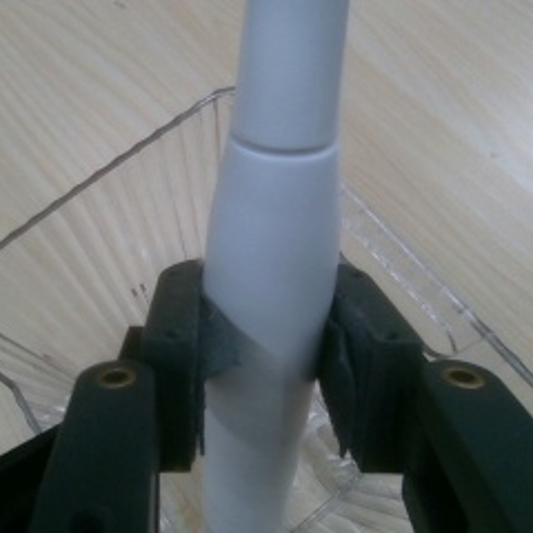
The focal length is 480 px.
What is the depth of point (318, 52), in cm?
6.9
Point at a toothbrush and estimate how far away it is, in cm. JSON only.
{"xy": [272, 245], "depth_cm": 8.0}
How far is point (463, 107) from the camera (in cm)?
26.2
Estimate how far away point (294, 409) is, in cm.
9.8
